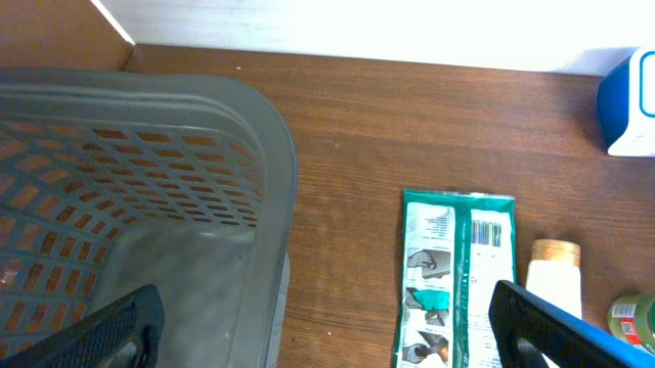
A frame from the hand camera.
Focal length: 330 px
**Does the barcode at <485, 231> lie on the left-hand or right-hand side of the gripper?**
Right, I think.

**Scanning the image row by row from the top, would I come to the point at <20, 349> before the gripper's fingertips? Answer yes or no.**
No.

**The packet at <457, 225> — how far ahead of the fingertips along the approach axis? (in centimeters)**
About 28.8 cm, forward only.

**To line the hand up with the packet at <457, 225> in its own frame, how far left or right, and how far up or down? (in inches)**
To center the packet at <457, 225> on the tool axis, the gripper moves 6.5 in to the right and 6.3 in down.

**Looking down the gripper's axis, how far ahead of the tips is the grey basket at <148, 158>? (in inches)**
Approximately 7.2 in.

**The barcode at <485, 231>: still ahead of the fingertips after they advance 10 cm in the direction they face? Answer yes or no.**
Yes.

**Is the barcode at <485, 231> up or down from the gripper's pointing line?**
For pointing at the barcode at <485, 231>, the required vertical shift in the tool frame is down.

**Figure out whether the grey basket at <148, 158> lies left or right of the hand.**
Left, judging by the image.

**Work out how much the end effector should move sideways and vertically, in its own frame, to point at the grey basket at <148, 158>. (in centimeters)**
The alignment correction needed for the grey basket at <148, 158> in the end effector's frame is 14.8 cm to the left and 2.9 cm down.

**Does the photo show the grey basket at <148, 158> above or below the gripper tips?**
The grey basket at <148, 158> appears above the gripper tips in the photo.

